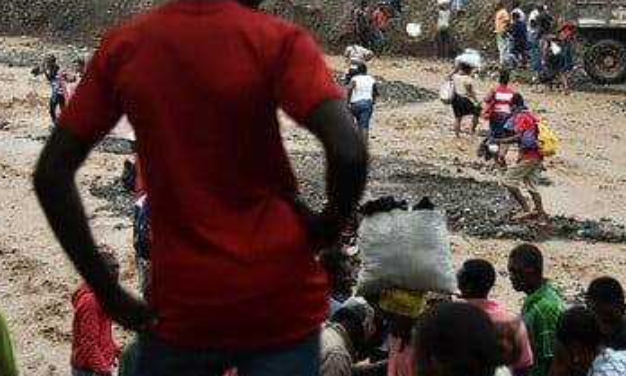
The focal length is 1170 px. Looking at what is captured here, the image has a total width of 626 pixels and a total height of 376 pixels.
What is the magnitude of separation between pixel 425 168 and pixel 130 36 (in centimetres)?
1467

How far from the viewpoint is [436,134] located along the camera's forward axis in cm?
2022

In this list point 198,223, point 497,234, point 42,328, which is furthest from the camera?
point 497,234

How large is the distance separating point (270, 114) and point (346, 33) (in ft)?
95.8

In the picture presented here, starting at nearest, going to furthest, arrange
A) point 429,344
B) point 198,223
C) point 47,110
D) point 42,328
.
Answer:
point 198,223, point 429,344, point 42,328, point 47,110

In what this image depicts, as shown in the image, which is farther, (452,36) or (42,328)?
(452,36)

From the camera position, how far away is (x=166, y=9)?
2655mm

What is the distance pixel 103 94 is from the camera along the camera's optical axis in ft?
8.81

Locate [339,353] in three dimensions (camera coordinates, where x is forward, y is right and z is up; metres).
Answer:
(4.45, 0.10, -0.62)

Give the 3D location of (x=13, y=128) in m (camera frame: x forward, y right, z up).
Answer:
(21.54, -5.58, 1.10)

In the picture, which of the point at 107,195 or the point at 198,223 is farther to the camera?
the point at 107,195

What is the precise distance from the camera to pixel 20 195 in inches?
655

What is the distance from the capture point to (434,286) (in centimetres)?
430

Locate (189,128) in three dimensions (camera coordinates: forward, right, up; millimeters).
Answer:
(2586, -273, 131)

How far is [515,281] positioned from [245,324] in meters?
3.77

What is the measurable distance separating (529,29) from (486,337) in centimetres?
2437

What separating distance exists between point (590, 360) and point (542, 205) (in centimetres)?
956

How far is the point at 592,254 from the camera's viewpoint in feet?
42.9

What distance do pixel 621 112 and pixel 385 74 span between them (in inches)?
262

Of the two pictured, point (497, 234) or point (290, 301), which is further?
point (497, 234)

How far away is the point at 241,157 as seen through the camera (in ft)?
8.52

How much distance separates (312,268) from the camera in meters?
2.67

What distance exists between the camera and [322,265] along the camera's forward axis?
2.93m
